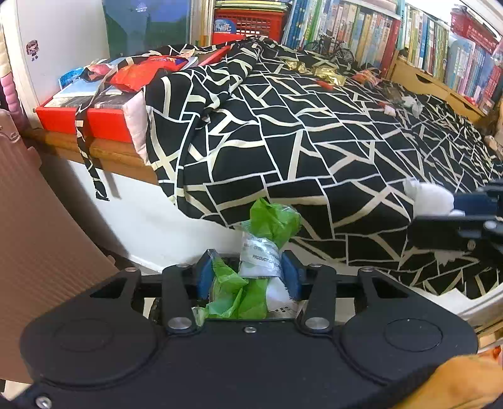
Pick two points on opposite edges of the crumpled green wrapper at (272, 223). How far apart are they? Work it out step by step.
True size ≈ 2.8 cm
Edges: (264, 238), (283, 205)
Apparent size = √((283 - 264)² + (238 - 205)²) = 38 px
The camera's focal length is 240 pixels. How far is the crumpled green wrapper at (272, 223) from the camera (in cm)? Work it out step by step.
Depth = focal length × true size / apparent size = 240 × 2.8 / 38 = 17.7 cm
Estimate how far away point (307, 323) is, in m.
0.058
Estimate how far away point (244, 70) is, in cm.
41.6
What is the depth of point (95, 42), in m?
0.350
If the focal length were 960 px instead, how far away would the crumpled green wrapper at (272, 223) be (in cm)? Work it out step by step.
Depth = focal length × true size / apparent size = 960 × 2.8 / 38 = 70.7 cm
